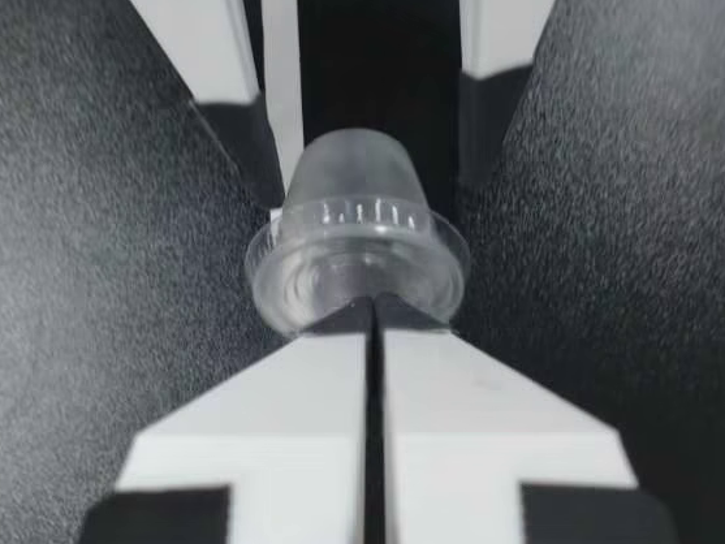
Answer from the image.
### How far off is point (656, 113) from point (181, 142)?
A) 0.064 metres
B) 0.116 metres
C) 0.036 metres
B

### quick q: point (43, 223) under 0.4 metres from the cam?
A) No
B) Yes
B

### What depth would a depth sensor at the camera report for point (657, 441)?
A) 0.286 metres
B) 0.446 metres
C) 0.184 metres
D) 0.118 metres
C

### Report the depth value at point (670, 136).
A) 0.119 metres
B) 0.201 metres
B

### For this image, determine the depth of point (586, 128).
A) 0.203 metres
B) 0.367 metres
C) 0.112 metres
A

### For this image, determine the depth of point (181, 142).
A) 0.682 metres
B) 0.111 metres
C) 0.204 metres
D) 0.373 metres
C

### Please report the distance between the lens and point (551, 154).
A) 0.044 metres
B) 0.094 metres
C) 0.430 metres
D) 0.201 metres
D

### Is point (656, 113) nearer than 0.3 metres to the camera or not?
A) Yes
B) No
A

